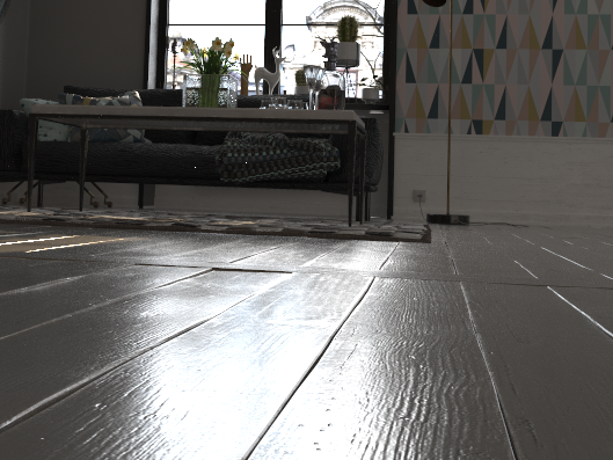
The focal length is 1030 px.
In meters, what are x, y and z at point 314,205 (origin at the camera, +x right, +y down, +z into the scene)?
(0.06, -0.18, 7.57)

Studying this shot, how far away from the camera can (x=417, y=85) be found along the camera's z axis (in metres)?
7.19

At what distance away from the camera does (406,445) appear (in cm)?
67

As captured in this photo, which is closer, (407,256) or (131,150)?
(407,256)

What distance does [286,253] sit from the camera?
2.66 m

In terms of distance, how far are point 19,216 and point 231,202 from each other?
3784 mm

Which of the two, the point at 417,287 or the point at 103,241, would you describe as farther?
the point at 103,241

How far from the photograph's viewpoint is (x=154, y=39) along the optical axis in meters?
7.50

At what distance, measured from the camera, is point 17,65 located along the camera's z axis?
7.39m

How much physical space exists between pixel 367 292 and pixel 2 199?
5.86 m

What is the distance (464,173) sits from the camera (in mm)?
7171

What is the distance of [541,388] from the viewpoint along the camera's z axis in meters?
0.91

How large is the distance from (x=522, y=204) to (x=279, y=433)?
662 cm

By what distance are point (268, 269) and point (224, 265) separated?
10 cm

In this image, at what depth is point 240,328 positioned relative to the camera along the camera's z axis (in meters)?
1.19

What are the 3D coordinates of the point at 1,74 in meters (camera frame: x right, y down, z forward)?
(-2.18, -1.10, 7.11)

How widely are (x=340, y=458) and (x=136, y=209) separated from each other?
652 centimetres

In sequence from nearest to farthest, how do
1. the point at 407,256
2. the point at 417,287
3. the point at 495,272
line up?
1. the point at 417,287
2. the point at 495,272
3. the point at 407,256

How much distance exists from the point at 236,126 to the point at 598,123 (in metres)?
3.19

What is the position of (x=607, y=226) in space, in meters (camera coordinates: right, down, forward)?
(1.98, -0.04, 7.05)

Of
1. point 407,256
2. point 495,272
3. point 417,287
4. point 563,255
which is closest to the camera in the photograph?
point 417,287

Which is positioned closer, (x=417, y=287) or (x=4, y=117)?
(x=417, y=287)

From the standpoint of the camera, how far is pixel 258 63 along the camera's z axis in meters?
38.5
